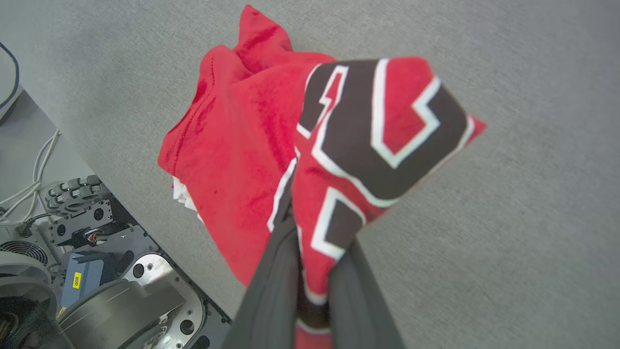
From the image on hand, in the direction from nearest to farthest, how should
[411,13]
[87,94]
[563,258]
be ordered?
[563,258]
[411,13]
[87,94]

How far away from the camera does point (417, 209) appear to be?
0.196 m

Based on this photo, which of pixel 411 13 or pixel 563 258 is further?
pixel 411 13

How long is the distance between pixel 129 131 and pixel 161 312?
313 mm

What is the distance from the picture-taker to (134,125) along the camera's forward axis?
26.0 centimetres

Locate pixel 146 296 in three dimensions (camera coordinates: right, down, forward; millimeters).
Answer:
(-274, 213, 392)

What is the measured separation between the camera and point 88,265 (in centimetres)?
47.2

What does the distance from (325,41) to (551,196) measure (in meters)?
0.236

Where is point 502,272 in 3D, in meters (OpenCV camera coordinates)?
(0.152, 0.080, 0.181)

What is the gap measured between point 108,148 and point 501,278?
40.6 centimetres

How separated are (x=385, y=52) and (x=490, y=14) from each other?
0.356 feet

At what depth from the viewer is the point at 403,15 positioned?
226 millimetres

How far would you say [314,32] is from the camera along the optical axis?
23.4cm

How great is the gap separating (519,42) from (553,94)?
0.056 metres

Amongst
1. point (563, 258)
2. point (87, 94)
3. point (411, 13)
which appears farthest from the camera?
point (87, 94)

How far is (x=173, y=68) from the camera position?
0.255 m

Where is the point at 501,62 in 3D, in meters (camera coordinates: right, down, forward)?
(0.172, -0.097, 0.206)

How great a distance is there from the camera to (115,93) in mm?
270

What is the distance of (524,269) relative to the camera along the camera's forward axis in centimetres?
17.8

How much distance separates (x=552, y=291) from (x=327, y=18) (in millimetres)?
306

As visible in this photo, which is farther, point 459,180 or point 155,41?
point 155,41

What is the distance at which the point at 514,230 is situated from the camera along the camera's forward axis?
183 millimetres
